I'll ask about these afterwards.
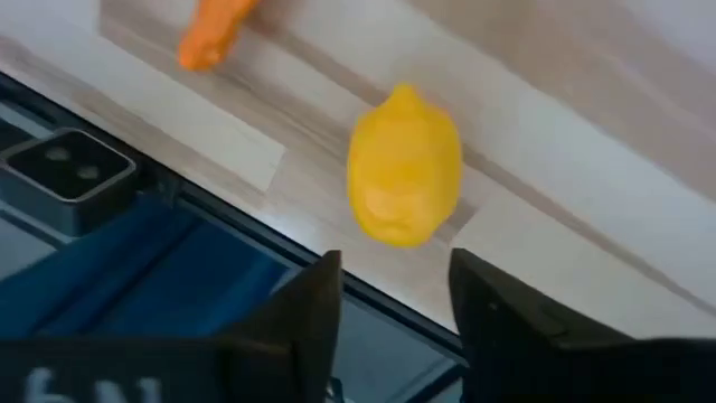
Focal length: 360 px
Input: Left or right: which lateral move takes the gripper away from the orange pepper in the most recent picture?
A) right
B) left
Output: A
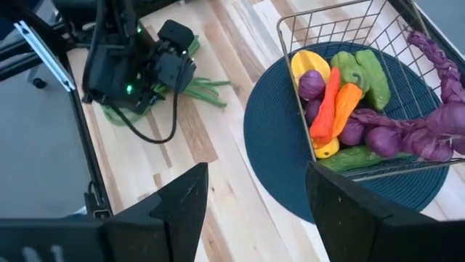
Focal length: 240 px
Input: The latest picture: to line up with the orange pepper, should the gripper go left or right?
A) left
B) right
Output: B
